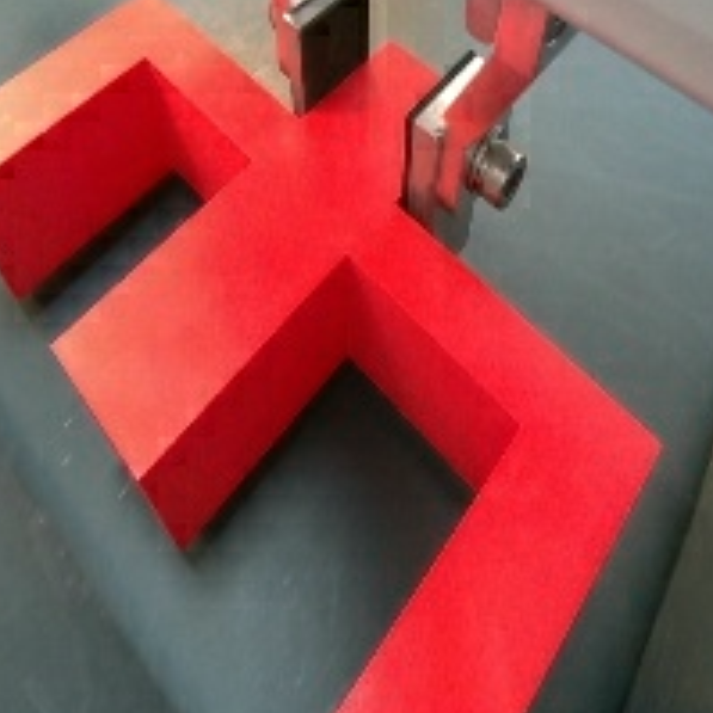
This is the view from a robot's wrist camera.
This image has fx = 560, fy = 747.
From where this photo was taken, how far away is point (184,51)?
About 15.8 centimeters
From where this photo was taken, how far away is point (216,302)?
About 12.5 centimeters
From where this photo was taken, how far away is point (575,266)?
About 16.1 centimeters
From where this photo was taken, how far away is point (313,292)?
About 12.6 centimeters
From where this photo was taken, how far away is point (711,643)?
About 10.8 centimeters
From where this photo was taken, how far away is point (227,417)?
About 12.3 centimeters
